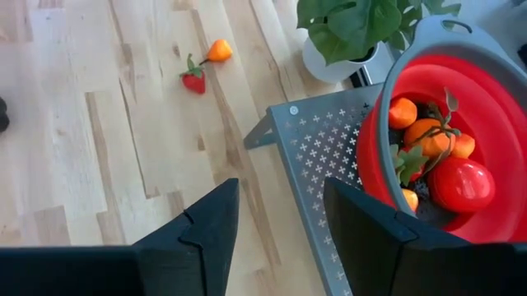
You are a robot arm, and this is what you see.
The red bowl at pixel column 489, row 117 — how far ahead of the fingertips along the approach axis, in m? Roughly 0.168 m.
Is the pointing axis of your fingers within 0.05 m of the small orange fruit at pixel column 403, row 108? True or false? False
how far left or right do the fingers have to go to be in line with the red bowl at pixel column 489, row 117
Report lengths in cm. Roughly 22.1 cm right.
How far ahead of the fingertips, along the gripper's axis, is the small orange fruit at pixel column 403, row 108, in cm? That'd be 16.3 cm.
